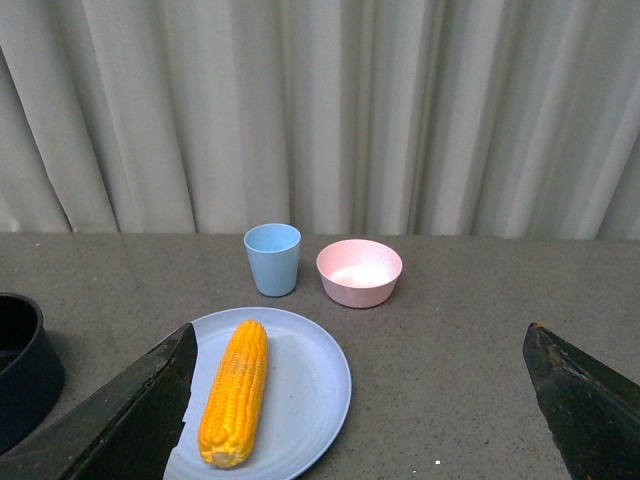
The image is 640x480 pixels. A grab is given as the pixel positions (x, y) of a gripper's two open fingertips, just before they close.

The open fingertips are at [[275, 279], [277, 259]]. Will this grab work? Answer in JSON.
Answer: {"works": true}

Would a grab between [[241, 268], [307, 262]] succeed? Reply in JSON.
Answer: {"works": true}

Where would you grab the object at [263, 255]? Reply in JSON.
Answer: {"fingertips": [[243, 268], [305, 262]]}

